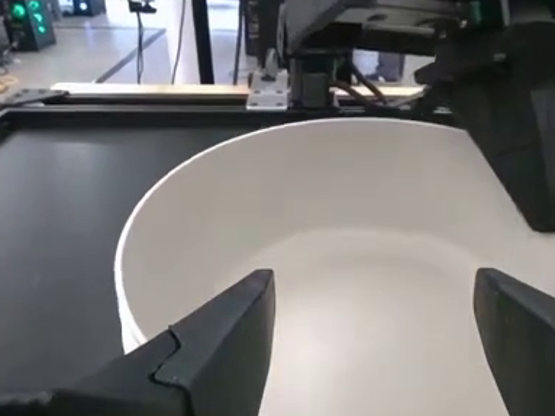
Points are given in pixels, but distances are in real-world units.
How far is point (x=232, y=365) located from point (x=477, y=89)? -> About 5.8 in
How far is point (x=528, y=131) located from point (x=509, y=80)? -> About 0.8 in
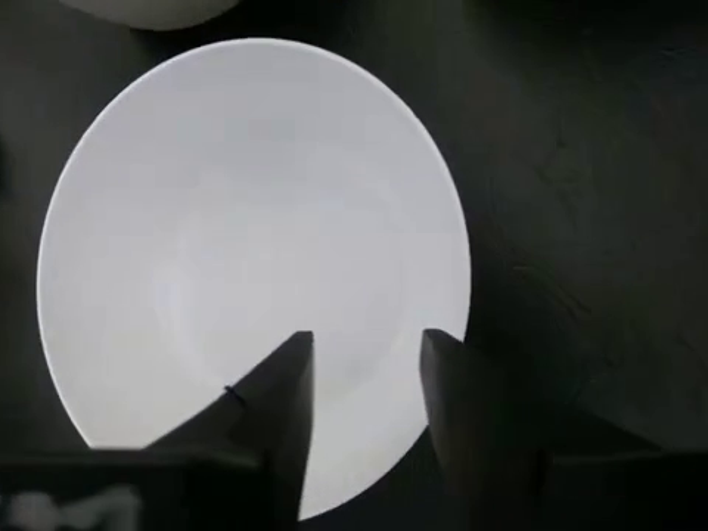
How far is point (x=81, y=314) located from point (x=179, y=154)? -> About 2.9 in
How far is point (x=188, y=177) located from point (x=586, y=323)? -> About 6.6 in
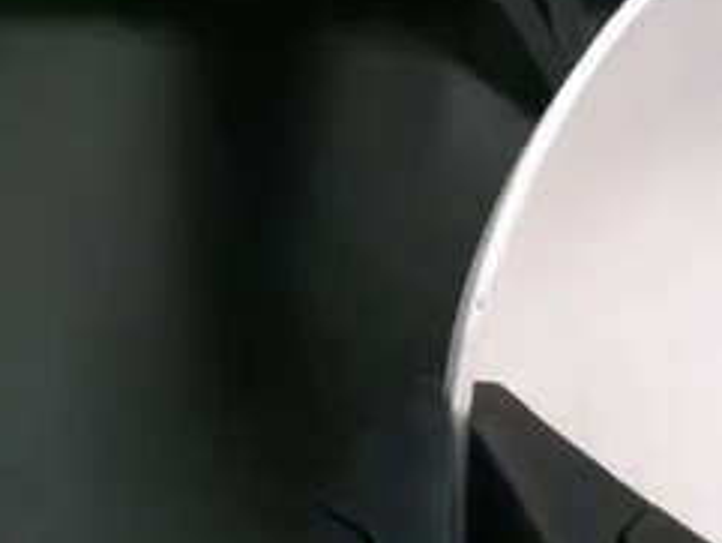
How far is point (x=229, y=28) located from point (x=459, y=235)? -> About 6.3 in
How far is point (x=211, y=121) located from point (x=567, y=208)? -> About 12.8 in
